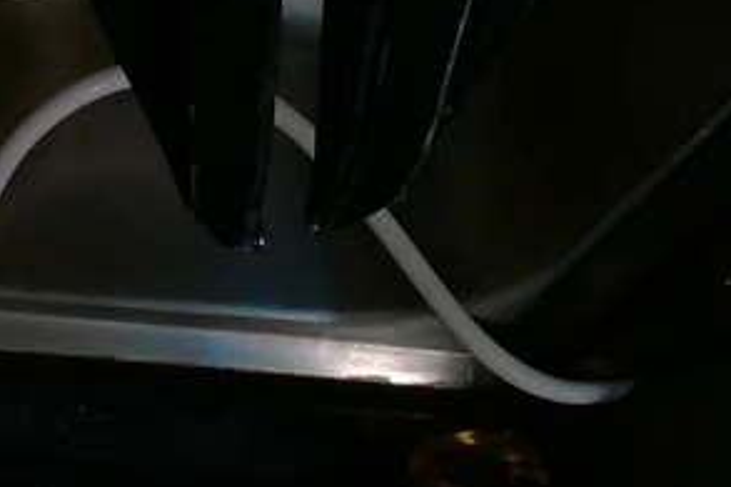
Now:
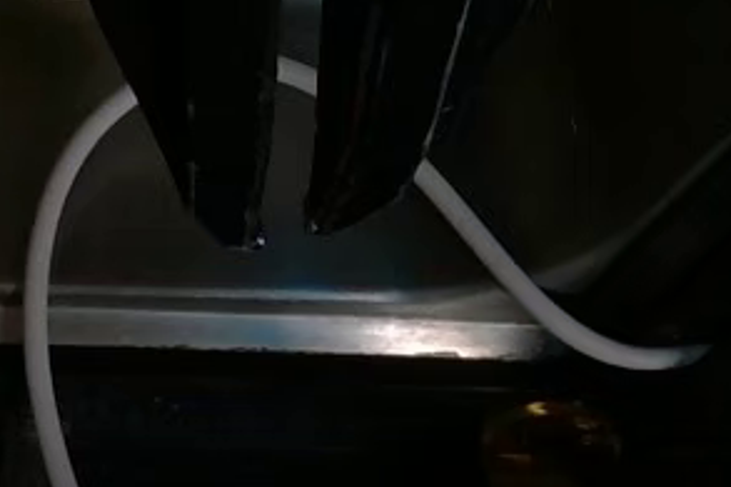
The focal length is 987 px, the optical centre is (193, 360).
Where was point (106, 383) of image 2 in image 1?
[29, 390]
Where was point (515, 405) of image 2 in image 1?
[444, 433]
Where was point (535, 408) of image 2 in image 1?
[464, 437]
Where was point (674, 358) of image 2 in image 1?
[600, 393]
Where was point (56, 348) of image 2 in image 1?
out of view
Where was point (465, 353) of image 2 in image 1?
[396, 378]
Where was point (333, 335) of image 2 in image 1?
[265, 354]
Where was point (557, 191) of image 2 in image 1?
[492, 219]
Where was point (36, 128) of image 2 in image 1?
out of view
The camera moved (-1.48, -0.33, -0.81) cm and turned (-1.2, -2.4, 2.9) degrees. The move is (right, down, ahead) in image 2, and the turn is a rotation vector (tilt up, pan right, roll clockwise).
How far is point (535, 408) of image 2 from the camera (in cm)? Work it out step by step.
In image 1: (464, 437)
Lens distortion: small
Without the rotation = (464, 437) rotated by (1.2, 2.4, -2.9) degrees = (512, 402)
Shift in x = 512 - 535 = -23 px
Pixels from centre = 512 - 193 = 319 px
Depth = (focal length · move right - pixels from centre · move ahead) / shift = (987 · (-1.48) - 319 · (-0.81)) / (-23) = (-1460.76 - (-258.39)) / (-23) = -1202.37 / (-23) = 52.3 cm
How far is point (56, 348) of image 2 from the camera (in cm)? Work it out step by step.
In image 1: out of view, so can't triangulate
Depth ≈ 48.7 cm
